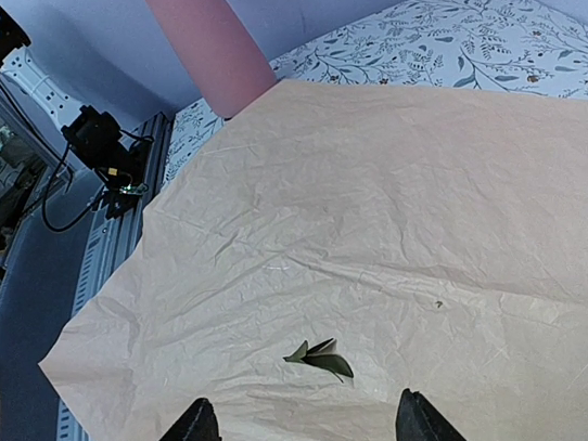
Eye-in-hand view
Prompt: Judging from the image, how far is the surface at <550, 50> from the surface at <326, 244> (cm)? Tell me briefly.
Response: Roughly 39.9 centimeters.

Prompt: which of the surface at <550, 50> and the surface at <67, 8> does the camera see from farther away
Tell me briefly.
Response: Probably the surface at <67, 8>.

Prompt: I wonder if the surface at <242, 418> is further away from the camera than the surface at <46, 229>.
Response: no

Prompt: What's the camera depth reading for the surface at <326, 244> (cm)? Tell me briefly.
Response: Somewhere near 33.9 centimeters.

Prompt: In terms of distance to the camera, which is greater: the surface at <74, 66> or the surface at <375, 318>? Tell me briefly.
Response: The surface at <74, 66>, it's more distant.

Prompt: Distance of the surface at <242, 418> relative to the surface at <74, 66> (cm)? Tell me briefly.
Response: My estimate is 77.6 centimeters.

